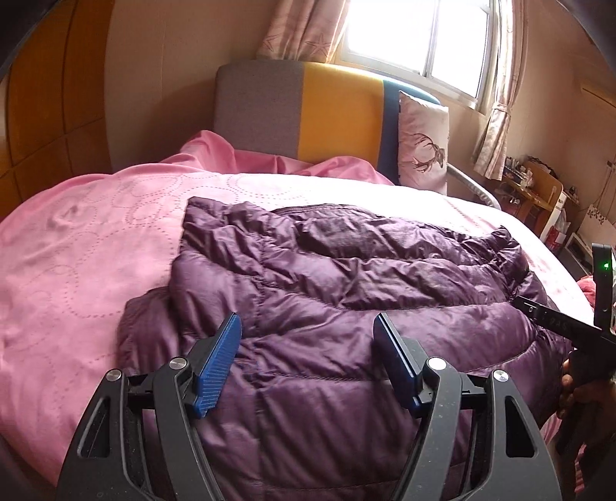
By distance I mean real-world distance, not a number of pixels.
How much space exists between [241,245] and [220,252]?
19 millimetres

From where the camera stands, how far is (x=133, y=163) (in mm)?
1125

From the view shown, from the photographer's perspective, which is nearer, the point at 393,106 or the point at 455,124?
the point at 393,106

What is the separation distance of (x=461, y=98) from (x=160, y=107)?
2.062 meters

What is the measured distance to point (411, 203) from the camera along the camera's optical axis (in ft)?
1.515

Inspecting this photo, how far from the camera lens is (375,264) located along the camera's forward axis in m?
0.185

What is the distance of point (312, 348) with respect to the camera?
0.413ft

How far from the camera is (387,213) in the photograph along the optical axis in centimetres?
40.6

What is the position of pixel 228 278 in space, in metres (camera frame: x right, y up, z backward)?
(-0.056, -0.014, -0.160)

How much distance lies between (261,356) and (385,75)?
1.607m

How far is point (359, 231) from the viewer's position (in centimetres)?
21.4

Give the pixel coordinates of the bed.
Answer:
(77, 270)

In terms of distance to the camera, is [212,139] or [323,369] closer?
[323,369]

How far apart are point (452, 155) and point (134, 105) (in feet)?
7.136

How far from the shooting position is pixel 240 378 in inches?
4.49

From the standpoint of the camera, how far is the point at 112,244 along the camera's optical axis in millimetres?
251

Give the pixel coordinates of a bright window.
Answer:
[419,35]

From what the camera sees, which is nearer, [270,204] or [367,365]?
[367,365]

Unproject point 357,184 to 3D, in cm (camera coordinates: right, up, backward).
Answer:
(10.4, 15.7, -48.8)
